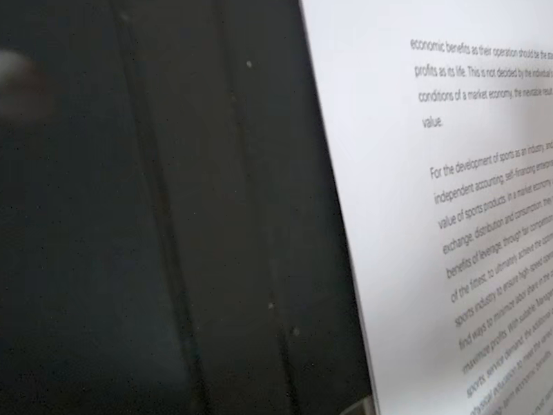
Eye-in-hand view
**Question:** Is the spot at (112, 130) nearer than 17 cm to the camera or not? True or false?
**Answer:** true

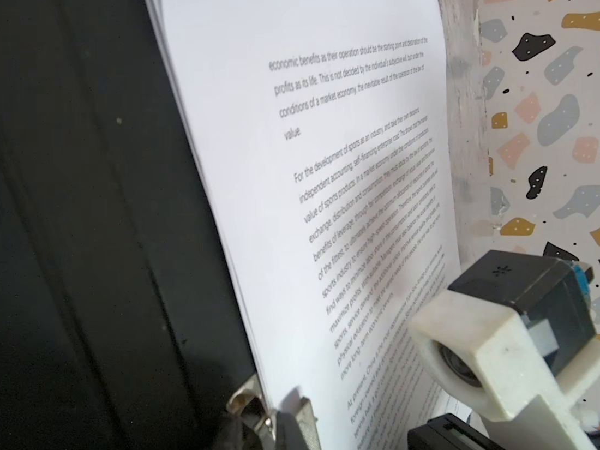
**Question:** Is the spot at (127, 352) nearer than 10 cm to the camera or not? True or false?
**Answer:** true

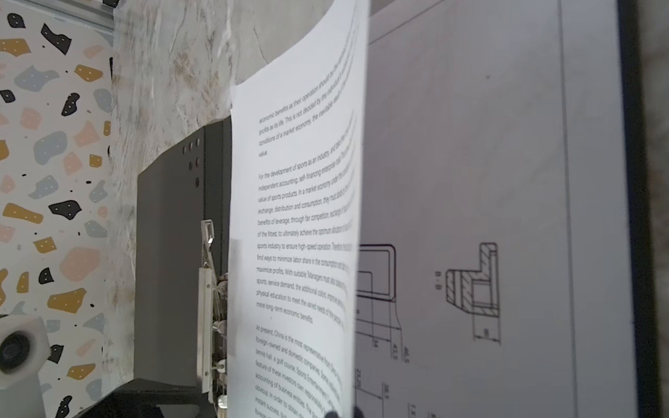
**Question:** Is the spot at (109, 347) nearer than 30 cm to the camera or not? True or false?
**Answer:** false

